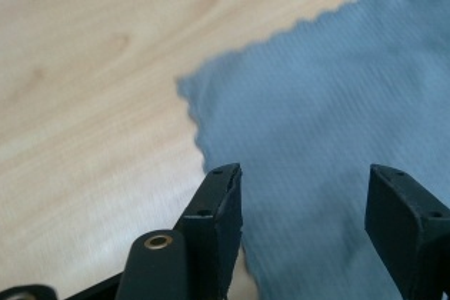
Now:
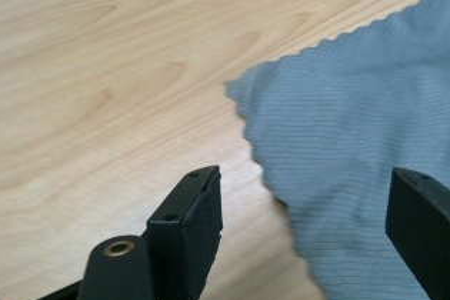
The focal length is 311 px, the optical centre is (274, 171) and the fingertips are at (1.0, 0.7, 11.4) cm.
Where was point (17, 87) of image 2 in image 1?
out of view
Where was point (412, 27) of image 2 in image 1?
[412, 0]
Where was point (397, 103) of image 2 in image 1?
[390, 94]
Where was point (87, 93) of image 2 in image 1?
[18, 73]
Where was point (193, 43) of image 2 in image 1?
[141, 12]
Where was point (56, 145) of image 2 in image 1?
out of view
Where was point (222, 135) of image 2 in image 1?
[164, 120]
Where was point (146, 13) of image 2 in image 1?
out of view
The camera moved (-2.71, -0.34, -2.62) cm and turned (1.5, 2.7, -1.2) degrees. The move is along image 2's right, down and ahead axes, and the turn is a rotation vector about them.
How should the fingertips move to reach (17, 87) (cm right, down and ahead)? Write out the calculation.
Match in image 1: out of view, so can't triangulate
Estimated depth ~ 16.4 cm
Right of the camera ~ -13.7 cm
Down from the camera ~ -4.5 cm
Offset = (right, down, depth) - fingertips = (-13.7, -4.5, 16.4) - (1.0, 0.7, 11.4) = (-14.7, -5.2, 5.0) cm
Between the fingers? no
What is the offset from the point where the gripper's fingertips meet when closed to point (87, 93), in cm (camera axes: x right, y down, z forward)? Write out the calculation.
Match in image 1: (18, 73)
Lens distortion: small
Without the rotation = (18, 73) rotated by (-1.5, -2.7, 1.2) degrees = (-3, 72)
Parallax in x = -3 - 87 = -90 px
Pixels from centre = -3 - 274 = -277 px
Depth = (focal length * move right - pixels from centre * move ahead) / parallax = (311 * (-2.71) - (-277) * (-2.62)) / (-90) = (-842.81 - 725.74) / (-90) = -1568.55 / (-90) = 17.4 cm
Right of the camera = (x - centre x) * depth / focal length = (87 - 274) * 17.4 / 311 = -10.5 cm
Down from the camera = (y - centre y) * depth / focal length = (93 - 171) * 17.4 / 311 = -4.4 cm
Offset = (right, down, depth) - fingertips = (-10.5, -4.4, 17.4) - (1.0, 0.7, 11.4) = (-11.5, -5.1, 6.0) cm
Between the fingers? no
